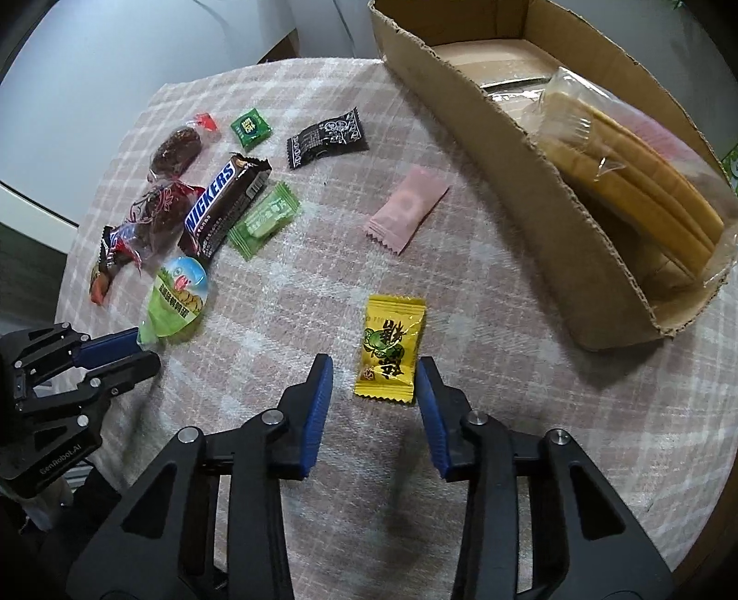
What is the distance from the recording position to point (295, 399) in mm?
86

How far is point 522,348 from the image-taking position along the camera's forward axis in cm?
11.7

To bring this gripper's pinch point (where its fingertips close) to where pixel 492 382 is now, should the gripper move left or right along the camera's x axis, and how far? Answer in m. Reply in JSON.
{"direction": "right", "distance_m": 0.054}

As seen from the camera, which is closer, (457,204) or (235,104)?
(457,204)

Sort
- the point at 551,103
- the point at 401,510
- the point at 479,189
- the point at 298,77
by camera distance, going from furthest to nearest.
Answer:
the point at 298,77
the point at 479,189
the point at 401,510
the point at 551,103

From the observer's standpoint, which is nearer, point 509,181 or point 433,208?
point 509,181

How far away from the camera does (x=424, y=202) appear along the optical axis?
137 mm

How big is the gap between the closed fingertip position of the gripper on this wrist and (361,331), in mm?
19

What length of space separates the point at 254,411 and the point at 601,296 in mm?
160

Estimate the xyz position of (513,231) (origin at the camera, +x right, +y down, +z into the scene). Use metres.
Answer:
(0.073, -0.031, 0.130)

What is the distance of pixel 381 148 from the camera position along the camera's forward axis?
0.500 feet

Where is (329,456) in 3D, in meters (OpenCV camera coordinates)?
(-0.019, 0.078, 0.117)

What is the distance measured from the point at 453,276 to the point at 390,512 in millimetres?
119

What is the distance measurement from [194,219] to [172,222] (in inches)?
1.21

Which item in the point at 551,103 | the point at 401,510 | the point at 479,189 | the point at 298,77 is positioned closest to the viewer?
the point at 551,103

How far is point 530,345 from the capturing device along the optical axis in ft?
0.38

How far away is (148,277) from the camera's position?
0.16 meters

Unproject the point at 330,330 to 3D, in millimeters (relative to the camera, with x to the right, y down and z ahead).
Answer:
(-19, 18, 133)

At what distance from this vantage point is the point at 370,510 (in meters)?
0.11

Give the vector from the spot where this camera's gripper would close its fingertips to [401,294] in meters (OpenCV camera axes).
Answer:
(0.013, -0.035, 0.002)

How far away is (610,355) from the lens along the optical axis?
0.349 ft

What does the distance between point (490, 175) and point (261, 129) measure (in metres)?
0.16

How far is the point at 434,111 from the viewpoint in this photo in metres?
0.15

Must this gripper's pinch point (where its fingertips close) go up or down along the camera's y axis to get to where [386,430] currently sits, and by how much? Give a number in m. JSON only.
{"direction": "down", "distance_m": 0.026}

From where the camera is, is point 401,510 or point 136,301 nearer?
point 401,510

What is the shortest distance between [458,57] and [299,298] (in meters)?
0.21

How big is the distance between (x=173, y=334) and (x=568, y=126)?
0.729ft
